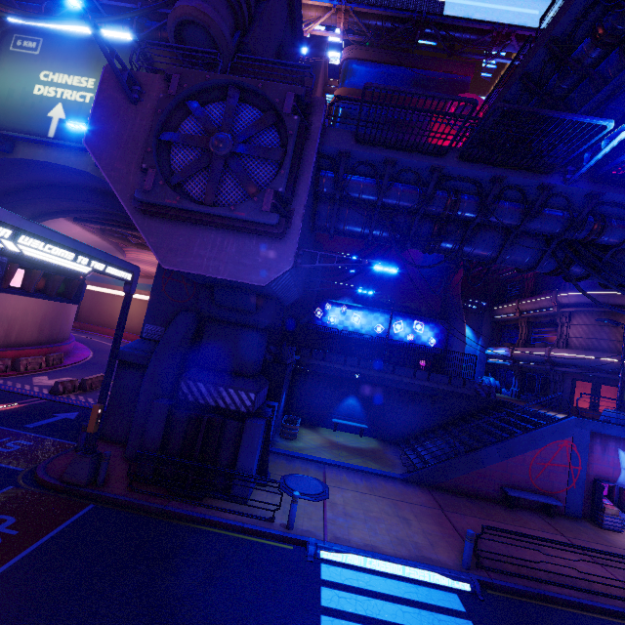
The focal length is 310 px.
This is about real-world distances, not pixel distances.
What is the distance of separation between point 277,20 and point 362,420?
24931 mm

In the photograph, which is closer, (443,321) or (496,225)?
(496,225)

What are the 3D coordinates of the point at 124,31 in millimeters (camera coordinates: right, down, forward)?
(-8690, -12978, 14445)

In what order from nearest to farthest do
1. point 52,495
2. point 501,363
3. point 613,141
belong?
point 613,141 < point 52,495 < point 501,363

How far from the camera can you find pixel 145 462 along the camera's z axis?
427 inches

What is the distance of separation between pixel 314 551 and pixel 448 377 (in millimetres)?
16384

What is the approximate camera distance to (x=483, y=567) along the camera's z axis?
31.4 feet

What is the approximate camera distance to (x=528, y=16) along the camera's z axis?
1200 inches

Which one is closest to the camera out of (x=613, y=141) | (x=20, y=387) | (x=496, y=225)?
(x=613, y=141)

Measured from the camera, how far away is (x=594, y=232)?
1069cm

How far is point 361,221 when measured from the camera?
39.7ft

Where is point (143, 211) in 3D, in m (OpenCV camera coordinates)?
(-5.02, -2.99, 9.25)

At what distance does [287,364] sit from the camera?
54.6ft

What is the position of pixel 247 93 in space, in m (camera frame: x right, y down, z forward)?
(-1.91, -6.43, 9.17)

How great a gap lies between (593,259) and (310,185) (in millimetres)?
10499

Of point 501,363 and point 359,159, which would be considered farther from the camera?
point 501,363

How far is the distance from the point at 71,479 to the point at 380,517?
34.5 feet

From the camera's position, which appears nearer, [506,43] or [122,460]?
[122,460]

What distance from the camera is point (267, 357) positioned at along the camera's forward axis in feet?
56.0

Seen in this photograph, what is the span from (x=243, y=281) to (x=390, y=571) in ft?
30.5

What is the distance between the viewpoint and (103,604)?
20.8 ft

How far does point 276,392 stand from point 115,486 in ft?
25.1

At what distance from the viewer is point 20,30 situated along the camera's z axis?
1534 centimetres
